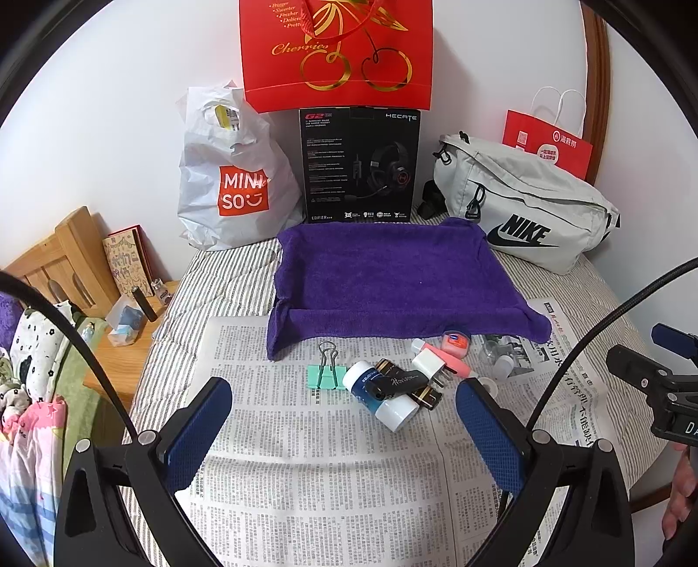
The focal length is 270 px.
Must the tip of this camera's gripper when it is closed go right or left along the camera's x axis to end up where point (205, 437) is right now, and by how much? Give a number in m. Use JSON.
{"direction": "left", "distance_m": 0.050}

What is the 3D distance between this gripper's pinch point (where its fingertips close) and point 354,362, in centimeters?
17.3

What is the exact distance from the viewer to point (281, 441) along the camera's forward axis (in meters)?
0.233

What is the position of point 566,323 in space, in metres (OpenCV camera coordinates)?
(0.350, 0.032, 0.314)

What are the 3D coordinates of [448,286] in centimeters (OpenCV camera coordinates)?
(15.5, -2.5, 37.9)

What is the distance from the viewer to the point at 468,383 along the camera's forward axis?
0.099 m

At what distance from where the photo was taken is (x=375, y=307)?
35.2 centimetres

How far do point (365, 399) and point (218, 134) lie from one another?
1.246ft

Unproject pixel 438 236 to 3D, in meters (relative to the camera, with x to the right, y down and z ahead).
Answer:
(0.166, -0.118, 0.443)

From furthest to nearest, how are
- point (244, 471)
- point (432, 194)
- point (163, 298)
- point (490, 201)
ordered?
point (163, 298)
point (432, 194)
point (490, 201)
point (244, 471)

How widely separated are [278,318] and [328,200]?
28.9cm

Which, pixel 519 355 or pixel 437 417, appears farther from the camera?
pixel 519 355

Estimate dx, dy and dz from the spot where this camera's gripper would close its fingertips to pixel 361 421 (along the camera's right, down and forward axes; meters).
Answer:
(0.017, 0.083, 0.118)

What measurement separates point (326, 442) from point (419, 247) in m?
0.346

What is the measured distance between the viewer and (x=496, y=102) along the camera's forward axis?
40.3cm

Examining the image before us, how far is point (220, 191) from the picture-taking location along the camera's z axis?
0.379m

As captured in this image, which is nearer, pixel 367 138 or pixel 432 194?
pixel 367 138

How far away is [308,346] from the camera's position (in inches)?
12.43

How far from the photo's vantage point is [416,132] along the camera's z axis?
390 millimetres

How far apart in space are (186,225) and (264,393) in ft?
1.189

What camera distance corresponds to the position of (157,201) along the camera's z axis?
20.86 inches

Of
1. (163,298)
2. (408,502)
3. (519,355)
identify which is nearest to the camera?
(408,502)

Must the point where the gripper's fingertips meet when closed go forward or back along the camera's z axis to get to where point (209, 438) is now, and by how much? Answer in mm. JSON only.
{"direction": "back", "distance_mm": 50}

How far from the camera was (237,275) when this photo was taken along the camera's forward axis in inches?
16.37

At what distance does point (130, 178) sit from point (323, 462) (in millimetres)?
759

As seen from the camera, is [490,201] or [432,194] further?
[432,194]

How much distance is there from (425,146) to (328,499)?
0.626 m
